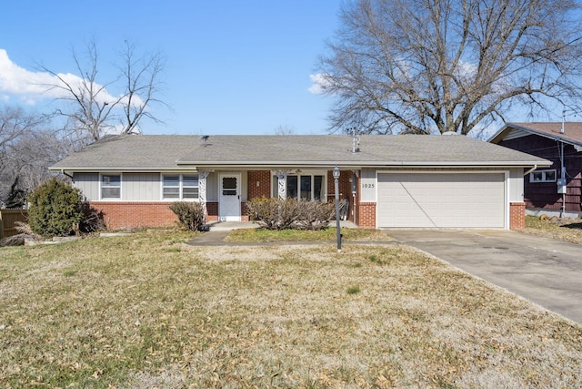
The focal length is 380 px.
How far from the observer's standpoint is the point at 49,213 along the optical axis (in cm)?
1289

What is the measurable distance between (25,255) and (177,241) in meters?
3.76

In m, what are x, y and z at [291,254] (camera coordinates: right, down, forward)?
(0.01, 1.40, 8.89)

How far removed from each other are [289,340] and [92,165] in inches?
514

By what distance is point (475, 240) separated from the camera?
11109 millimetres

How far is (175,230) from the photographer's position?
1335 cm

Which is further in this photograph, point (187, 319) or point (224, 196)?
point (224, 196)

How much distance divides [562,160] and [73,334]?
61.3 ft

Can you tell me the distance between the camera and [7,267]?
818 centimetres

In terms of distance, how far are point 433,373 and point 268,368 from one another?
1.50 metres

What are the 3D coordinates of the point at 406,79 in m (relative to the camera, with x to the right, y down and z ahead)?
(7.53, -7.50, 24.89)

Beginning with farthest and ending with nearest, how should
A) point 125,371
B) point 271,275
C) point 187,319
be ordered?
point 271,275
point 187,319
point 125,371

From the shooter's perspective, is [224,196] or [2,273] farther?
[224,196]

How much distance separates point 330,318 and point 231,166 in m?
9.81

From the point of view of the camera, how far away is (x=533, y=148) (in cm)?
1844

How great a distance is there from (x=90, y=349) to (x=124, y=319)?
854mm

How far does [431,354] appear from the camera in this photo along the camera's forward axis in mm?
3781

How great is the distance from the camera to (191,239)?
38.1ft

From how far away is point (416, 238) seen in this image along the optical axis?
452 inches

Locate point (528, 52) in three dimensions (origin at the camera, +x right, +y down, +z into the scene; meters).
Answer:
(14.75, -8.80, 23.58)

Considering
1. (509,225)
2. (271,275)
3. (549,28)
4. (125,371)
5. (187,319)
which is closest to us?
(125,371)

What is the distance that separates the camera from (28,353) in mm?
3846

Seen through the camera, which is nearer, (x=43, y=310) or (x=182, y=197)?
(x=43, y=310)
